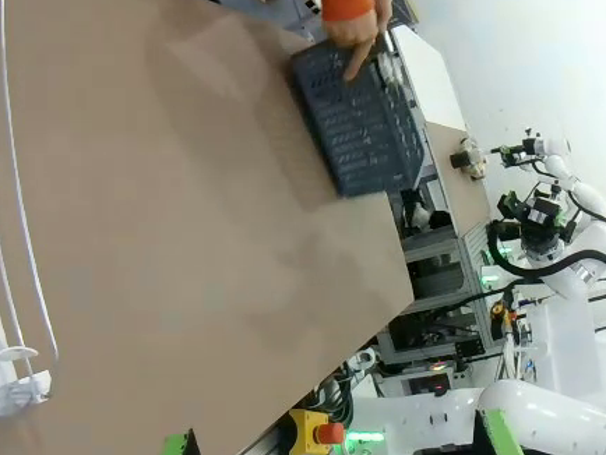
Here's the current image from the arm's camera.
the spot at pixel (462, 165) depth value (cm)	313.7
the spot at pixel (249, 23) depth value (cm)	80.8
the spot at pixel (383, 402) depth value (cm)	96.4
the spot at pixel (9, 17) depth value (cm)	40.7
the spot at pixel (45, 341) depth value (cm)	37.0
the spot at pixel (166, 70) depth value (cm)	59.8
measured depth of the spot at pixel (370, 331) (cm)	89.3
Distance (the spot at pixel (462, 165), the spot at pixel (383, 402)) (cm)	246.1
